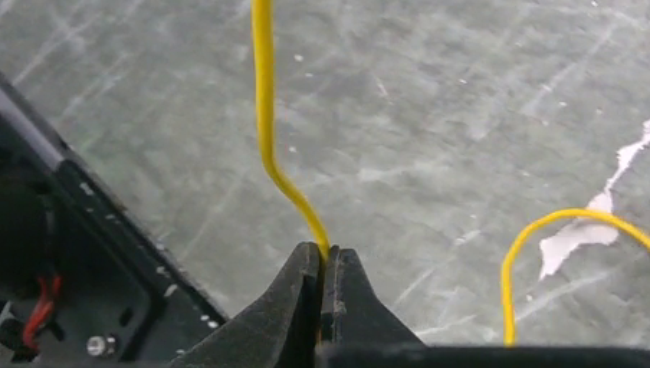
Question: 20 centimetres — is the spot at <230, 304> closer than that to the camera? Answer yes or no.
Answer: No.

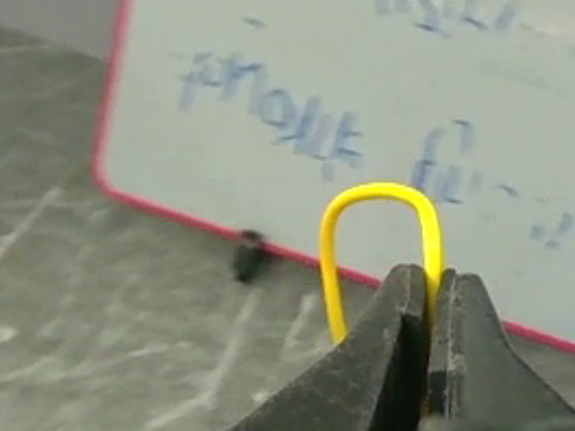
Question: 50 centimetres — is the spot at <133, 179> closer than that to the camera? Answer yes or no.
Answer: No.

